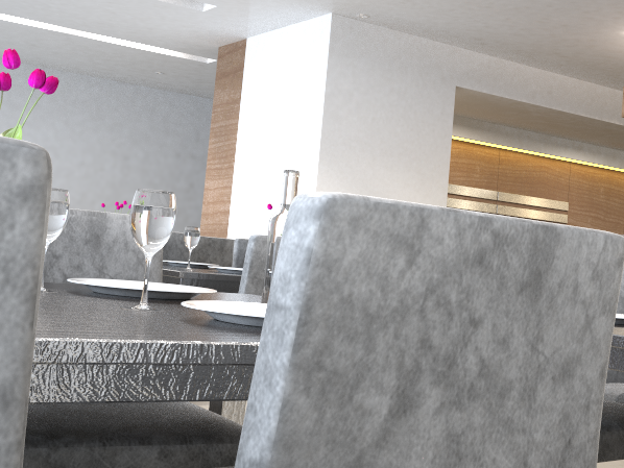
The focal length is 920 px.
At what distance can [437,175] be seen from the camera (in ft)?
23.9

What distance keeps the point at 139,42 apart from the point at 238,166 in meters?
1.65

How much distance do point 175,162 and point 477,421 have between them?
10.4m

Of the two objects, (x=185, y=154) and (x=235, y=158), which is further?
(x=185, y=154)

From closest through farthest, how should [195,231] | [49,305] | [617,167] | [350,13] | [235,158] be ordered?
[49,305] → [195,231] → [350,13] → [235,158] → [617,167]

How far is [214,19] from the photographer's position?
23.7ft

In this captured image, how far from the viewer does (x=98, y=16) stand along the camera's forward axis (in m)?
7.48

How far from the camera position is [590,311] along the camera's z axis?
2.73 feet

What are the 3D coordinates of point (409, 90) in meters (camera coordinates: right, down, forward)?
(0.76, -1.12, 7.11)

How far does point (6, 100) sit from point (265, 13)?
420 cm

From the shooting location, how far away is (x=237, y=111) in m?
7.81

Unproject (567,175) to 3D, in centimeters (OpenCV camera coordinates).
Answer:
(278, -64, 997)

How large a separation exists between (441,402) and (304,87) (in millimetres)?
6318

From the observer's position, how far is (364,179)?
690 cm

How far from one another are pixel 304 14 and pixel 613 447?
5.50m

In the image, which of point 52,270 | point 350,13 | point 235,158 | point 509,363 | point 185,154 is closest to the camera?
point 509,363

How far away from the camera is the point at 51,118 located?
10162mm

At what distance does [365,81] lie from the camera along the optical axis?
6877 millimetres

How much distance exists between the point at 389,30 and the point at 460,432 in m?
6.49

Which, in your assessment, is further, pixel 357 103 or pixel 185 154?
pixel 185 154

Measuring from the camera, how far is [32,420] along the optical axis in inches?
50.6

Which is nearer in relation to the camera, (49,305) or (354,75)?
(49,305)

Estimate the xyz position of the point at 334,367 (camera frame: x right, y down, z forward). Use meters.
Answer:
(0.02, 0.09, 0.66)
